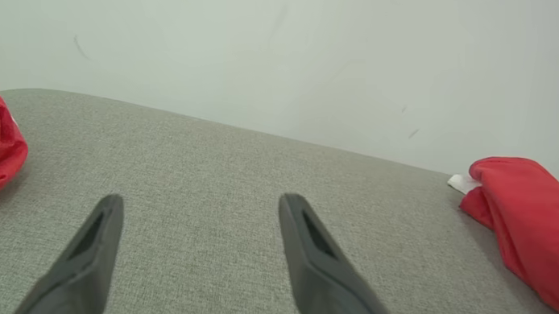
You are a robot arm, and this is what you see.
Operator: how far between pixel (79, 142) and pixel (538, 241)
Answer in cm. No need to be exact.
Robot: About 38 cm apart.
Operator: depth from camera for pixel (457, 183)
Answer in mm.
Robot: 486 mm or so.
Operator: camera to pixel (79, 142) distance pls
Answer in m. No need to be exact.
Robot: Maybe 0.34 m.
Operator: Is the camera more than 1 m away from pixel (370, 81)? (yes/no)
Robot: No.
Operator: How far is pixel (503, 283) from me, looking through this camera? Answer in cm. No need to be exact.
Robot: It's about 33 cm away.
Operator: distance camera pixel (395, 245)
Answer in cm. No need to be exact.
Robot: Its depth is about 33 cm.
